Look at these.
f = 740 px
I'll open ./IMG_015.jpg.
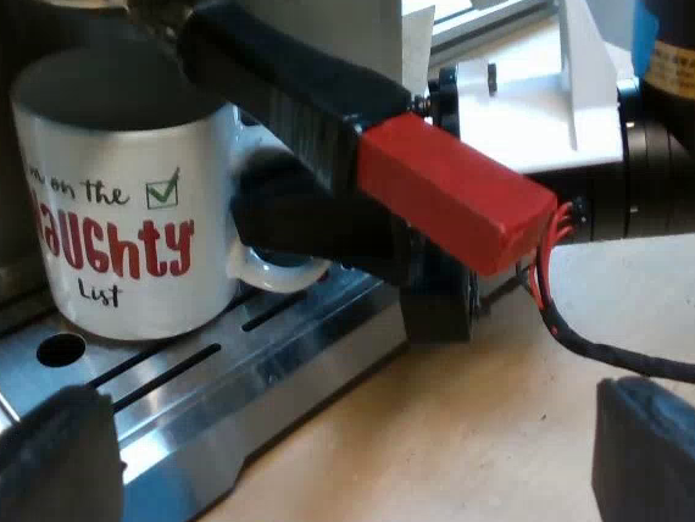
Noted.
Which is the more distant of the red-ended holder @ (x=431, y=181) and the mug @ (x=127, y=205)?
mug
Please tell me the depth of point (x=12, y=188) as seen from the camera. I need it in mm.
318
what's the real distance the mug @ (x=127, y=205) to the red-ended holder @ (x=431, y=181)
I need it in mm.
136
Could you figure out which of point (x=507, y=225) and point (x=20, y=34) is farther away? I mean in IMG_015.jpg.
point (x=20, y=34)
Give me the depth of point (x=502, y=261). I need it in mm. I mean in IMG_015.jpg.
165
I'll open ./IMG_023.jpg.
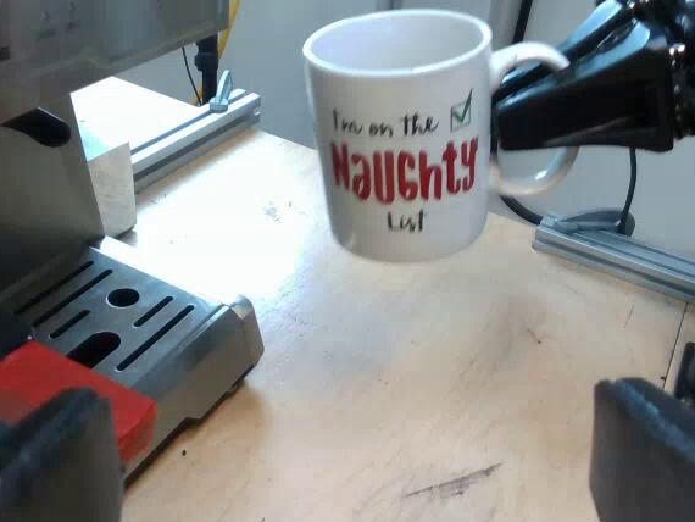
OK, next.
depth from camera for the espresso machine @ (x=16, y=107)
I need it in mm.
268
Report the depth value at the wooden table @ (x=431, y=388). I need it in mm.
501
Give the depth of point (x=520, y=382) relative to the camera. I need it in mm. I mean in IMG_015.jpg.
380
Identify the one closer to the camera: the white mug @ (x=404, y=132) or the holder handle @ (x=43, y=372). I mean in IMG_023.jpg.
holder handle
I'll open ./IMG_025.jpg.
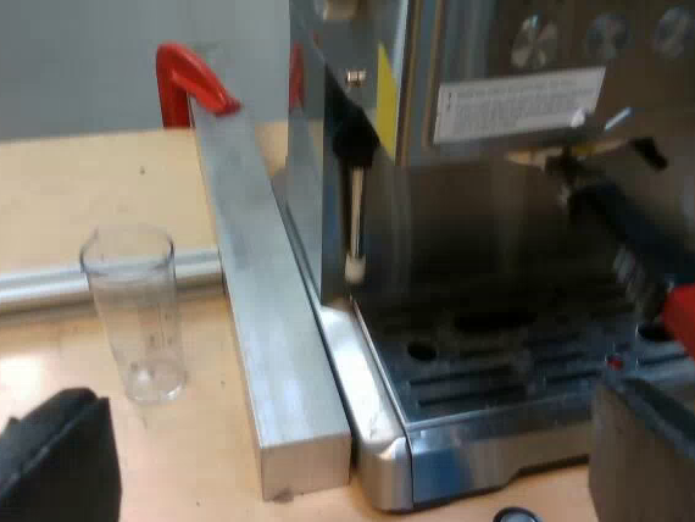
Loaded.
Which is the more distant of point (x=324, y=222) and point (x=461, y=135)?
point (x=324, y=222)
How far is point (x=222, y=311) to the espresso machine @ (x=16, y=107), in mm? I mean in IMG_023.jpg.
209
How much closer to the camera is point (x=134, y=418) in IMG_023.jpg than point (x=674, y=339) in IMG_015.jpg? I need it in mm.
205
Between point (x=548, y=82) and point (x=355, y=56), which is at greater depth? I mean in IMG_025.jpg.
point (x=355, y=56)
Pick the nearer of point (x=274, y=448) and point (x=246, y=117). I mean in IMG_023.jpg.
point (x=274, y=448)
